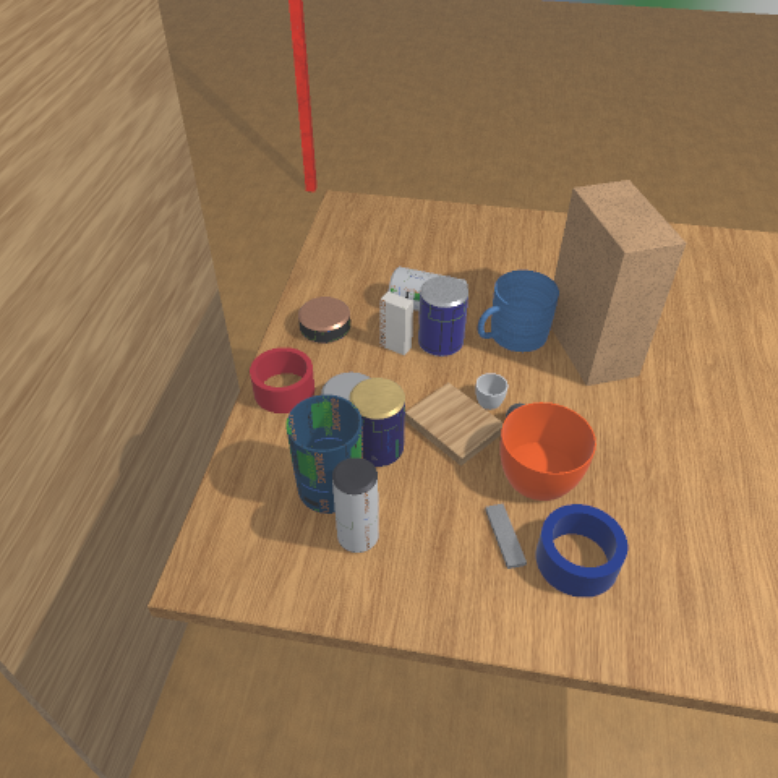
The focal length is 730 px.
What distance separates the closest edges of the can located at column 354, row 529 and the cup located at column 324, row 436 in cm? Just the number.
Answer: 1.5
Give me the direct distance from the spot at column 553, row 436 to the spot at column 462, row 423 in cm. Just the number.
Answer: 12.8
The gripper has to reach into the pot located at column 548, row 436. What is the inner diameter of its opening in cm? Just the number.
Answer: 11.8
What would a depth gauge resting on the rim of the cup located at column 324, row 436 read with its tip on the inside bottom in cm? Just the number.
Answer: 13.0
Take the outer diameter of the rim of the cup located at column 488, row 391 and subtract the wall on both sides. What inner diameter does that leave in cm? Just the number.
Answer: 4.3
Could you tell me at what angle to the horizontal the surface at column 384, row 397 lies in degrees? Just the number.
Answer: 0
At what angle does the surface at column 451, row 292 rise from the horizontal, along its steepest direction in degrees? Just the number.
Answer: 1
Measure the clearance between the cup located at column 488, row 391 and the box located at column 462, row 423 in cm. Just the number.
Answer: 0.8
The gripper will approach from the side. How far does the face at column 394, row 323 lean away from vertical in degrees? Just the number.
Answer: 0
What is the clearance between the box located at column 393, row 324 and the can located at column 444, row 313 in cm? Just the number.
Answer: 1.2
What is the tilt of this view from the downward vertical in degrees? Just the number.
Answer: 44
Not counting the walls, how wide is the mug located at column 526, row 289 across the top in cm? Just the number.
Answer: 9.3
